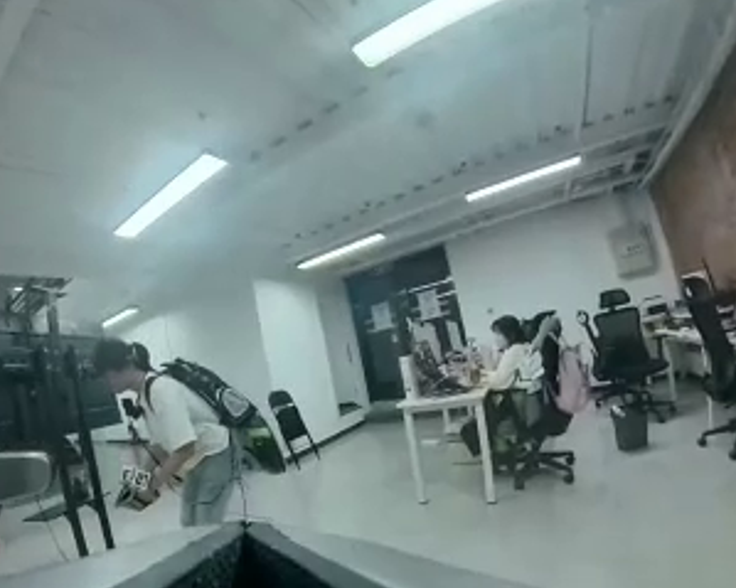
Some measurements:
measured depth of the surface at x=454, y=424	3.45 m
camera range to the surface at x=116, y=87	1.69 m
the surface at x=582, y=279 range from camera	4.70 m
